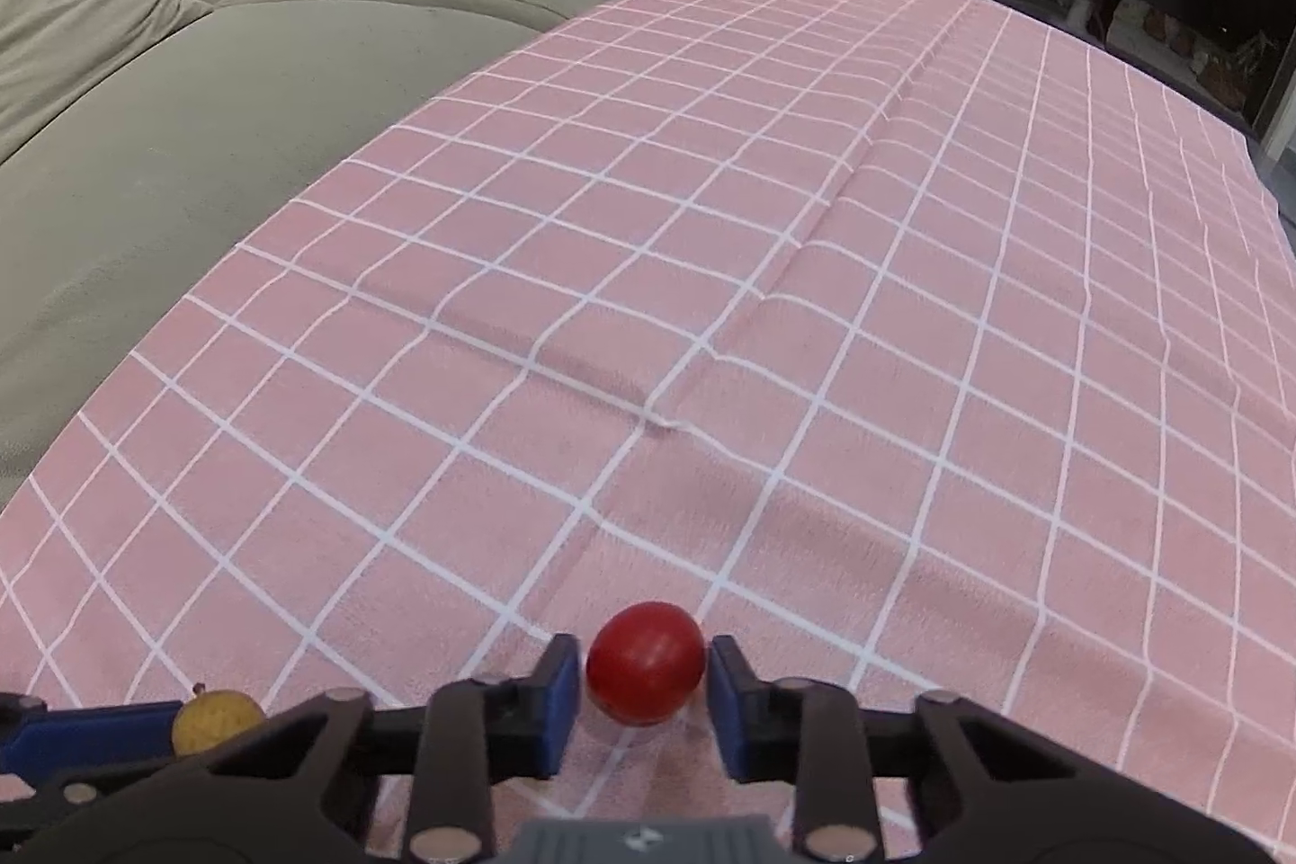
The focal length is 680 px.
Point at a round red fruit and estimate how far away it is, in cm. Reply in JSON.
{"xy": [647, 663], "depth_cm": 15.4}
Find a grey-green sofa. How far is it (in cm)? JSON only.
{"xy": [116, 156], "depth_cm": 34.0}
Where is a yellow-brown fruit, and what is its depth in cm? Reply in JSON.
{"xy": [215, 717], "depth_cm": 12.2}
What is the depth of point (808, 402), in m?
0.22
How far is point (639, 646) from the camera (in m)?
0.15
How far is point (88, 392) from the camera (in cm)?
24.2
